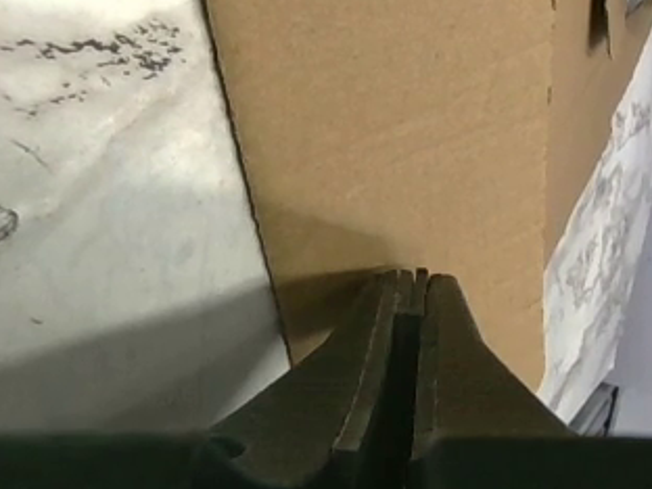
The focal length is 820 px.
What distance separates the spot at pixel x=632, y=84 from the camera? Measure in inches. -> Approximately 16.6 in.
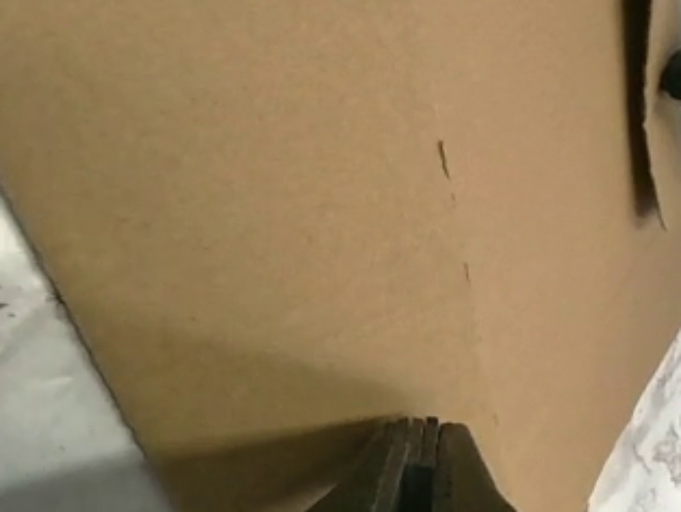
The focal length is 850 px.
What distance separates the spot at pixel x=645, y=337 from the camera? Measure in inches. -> Approximately 12.5 in.
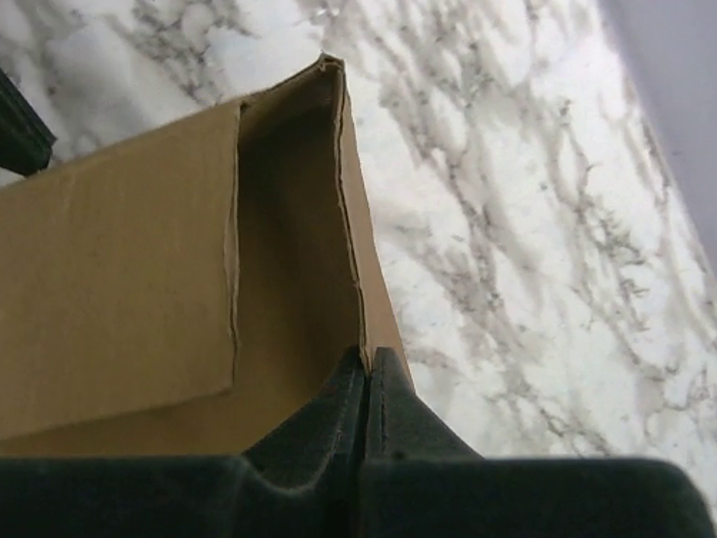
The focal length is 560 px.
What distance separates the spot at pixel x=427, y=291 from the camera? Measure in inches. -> Approximately 13.9 in.
